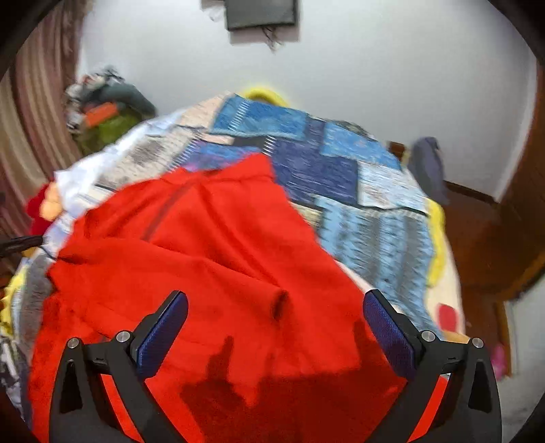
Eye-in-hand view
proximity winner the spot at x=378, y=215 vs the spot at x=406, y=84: The spot at x=378, y=215.
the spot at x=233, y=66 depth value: 1.002 m.
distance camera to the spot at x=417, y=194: 0.298 m.
